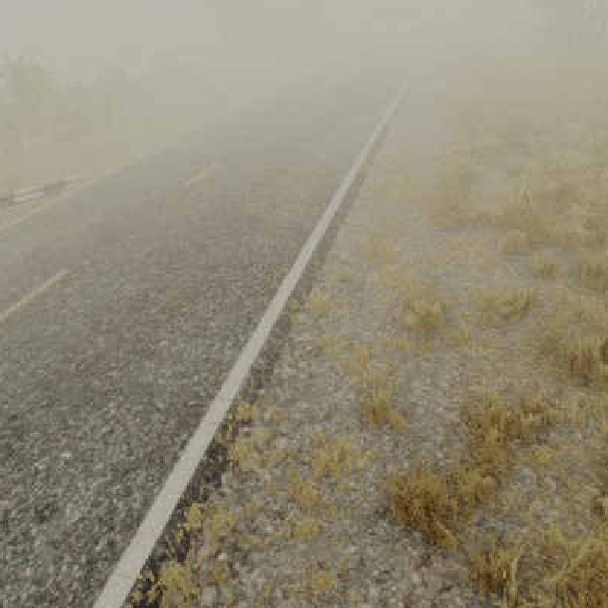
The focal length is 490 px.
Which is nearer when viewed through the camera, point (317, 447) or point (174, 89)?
point (317, 447)

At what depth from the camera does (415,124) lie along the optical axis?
13973 millimetres

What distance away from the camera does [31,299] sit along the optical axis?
21.5 ft

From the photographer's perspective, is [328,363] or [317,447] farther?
[328,363]

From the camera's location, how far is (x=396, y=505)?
11.3ft

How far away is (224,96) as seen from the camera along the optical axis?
87.9 ft

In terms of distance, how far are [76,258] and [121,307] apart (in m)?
2.21

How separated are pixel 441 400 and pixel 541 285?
92.0 inches

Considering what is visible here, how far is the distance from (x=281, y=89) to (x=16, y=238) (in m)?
18.7

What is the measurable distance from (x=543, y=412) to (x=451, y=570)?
1579 millimetres

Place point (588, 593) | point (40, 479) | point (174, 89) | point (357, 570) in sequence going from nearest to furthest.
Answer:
point (588, 593)
point (357, 570)
point (40, 479)
point (174, 89)

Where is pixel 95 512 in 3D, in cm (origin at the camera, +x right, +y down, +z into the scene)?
(-155, 152, 360)

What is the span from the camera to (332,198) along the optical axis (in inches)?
350

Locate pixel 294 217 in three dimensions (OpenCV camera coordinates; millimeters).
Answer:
(-192, -1518, 8258)

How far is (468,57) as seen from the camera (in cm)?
2299

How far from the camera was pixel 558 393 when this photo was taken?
442cm

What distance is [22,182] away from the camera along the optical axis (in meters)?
13.4

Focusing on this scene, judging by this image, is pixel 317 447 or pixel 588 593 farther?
pixel 317 447

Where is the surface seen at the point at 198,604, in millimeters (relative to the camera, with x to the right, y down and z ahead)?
(-676, 1856, 3171)

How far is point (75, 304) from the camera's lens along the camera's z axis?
629cm

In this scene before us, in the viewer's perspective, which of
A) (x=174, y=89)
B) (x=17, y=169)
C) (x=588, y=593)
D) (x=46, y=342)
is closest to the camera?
(x=588, y=593)
